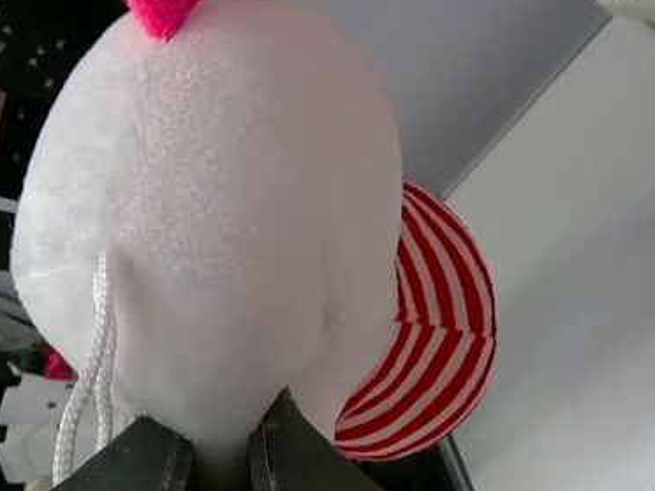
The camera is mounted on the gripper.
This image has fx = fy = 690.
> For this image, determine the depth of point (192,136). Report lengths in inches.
approx. 4.2 in
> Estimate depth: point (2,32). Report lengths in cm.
approx. 22.0 cm
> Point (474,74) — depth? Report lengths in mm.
approx. 715 mm
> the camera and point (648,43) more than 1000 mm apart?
no
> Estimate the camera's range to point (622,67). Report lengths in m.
approx. 0.586 m
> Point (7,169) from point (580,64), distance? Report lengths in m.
approx. 0.526 m
